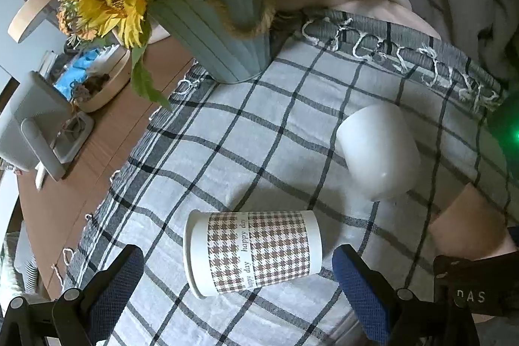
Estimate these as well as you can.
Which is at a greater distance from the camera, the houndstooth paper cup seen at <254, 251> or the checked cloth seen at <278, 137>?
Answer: The checked cloth sits farther back.
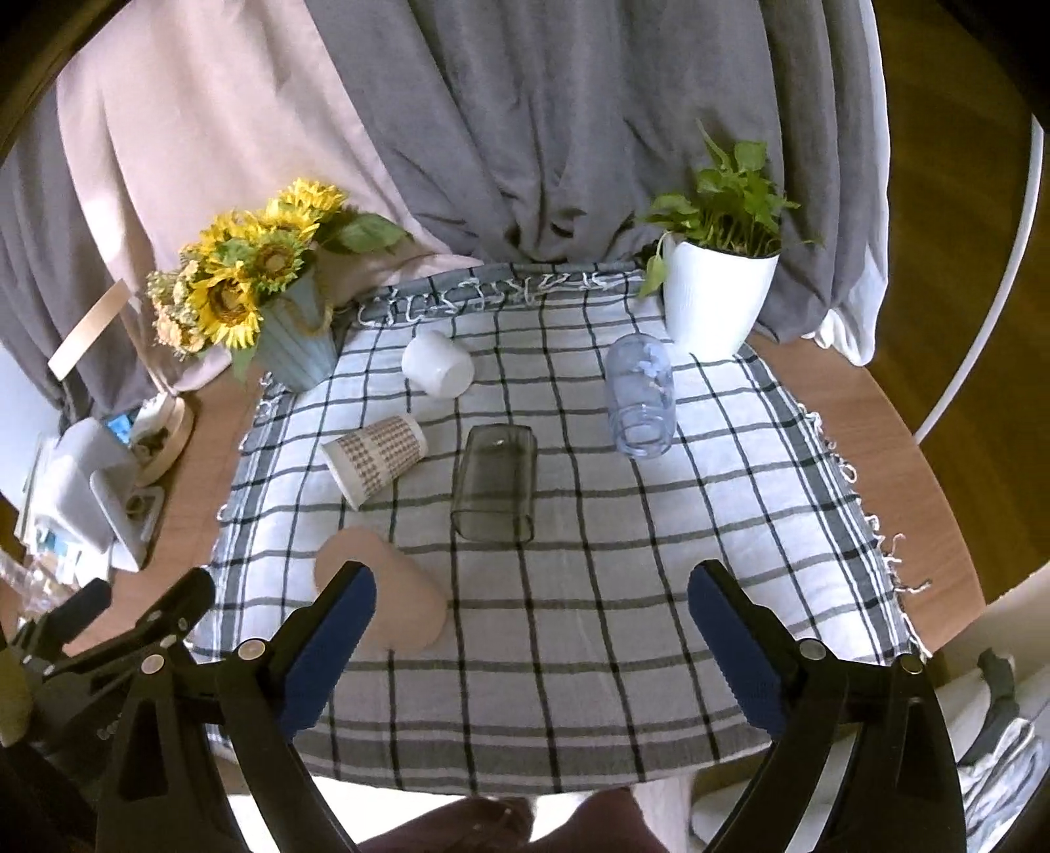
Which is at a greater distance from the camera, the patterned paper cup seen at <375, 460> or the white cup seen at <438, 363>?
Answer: The white cup sits farther back.
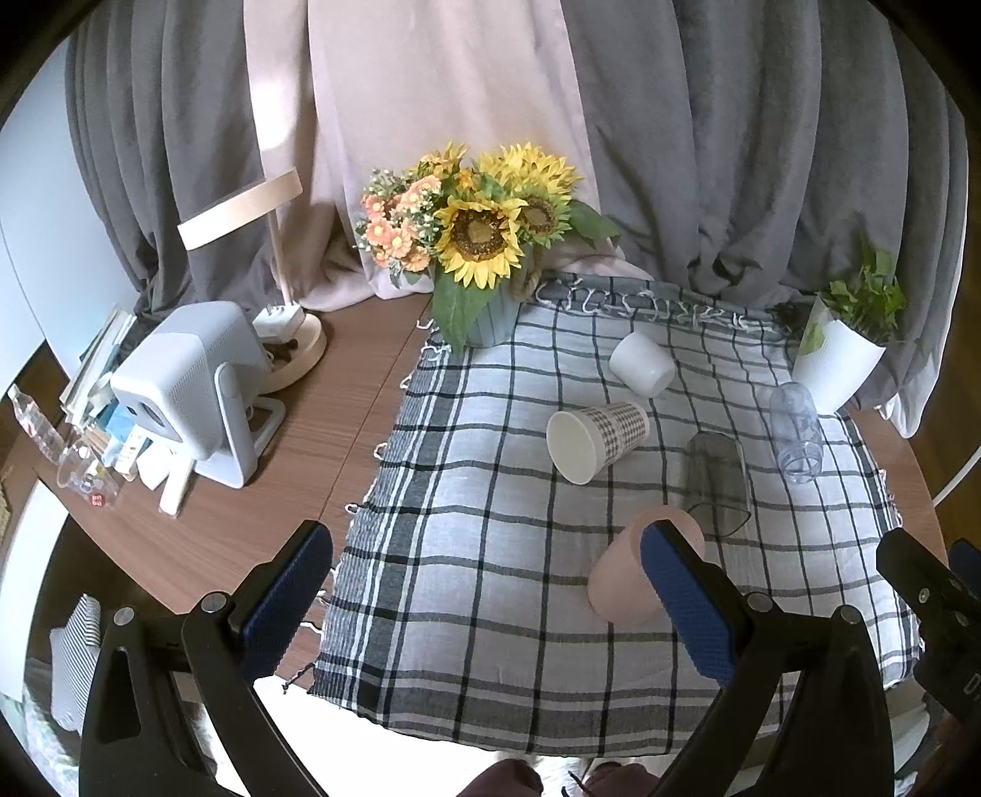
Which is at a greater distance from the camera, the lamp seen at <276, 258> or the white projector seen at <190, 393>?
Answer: The lamp sits farther back.
